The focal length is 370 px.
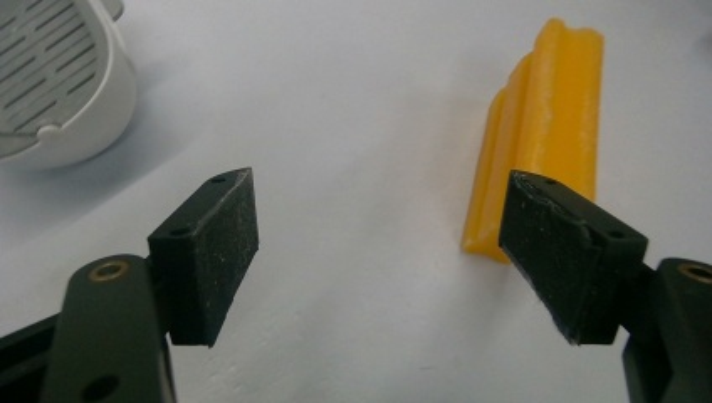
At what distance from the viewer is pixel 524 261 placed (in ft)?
0.312

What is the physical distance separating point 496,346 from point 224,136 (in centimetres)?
19.2

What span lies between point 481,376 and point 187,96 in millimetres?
232

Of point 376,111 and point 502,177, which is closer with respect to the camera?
point 502,177

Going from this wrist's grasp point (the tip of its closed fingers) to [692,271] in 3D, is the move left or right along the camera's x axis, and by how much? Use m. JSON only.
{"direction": "right", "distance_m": 0.059}

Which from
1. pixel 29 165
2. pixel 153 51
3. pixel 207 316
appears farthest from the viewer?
pixel 153 51

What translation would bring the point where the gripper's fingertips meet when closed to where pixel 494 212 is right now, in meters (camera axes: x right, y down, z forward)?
(0.061, 0.010, 0.066)

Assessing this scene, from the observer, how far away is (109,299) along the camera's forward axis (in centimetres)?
6.3

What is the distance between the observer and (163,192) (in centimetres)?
20.4

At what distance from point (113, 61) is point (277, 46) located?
103 millimetres

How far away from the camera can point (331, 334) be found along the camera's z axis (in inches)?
7.21

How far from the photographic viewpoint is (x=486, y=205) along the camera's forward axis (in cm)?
18.7

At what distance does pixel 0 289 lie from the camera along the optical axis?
178 millimetres

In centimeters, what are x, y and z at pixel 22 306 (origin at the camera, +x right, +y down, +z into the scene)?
(-16.3, 5.1, 17.7)

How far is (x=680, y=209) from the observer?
0.226 m

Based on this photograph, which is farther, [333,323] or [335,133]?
[335,133]

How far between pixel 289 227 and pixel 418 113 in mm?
111

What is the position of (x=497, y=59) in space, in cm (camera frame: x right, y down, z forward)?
(10.1, -10.1, 25.8)

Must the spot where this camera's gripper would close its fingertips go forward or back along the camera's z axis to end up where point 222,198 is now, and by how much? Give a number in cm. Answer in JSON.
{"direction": "back", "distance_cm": 2.1}

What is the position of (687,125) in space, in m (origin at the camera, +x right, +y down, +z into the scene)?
(0.230, -0.053, 0.251)

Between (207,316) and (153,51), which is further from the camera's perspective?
(153,51)

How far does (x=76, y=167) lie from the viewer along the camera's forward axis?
0.674ft

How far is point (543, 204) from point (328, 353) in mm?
133

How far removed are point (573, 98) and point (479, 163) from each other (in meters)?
0.066

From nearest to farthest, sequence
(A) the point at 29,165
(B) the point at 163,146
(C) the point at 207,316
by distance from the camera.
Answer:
(C) the point at 207,316, (A) the point at 29,165, (B) the point at 163,146

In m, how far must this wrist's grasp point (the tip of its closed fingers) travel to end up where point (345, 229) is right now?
0.099

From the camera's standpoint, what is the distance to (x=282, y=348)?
0.587 feet
